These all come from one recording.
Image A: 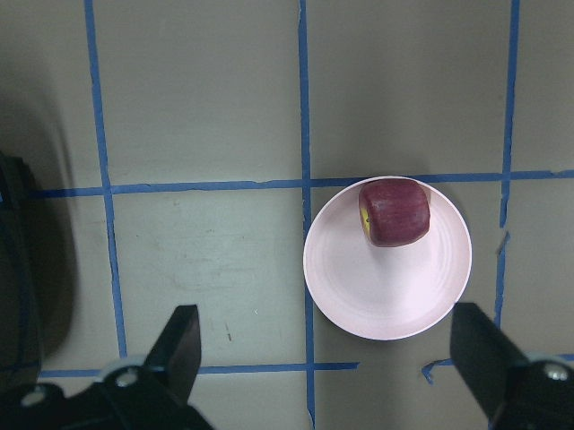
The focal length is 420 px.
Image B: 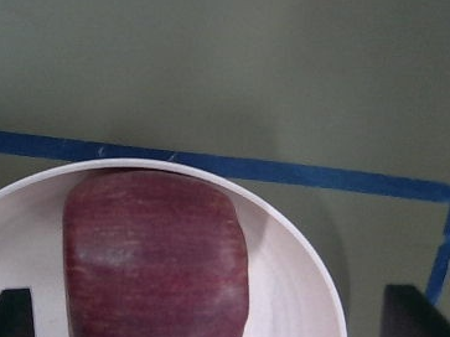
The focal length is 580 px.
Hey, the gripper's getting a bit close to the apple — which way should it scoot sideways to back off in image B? Right.
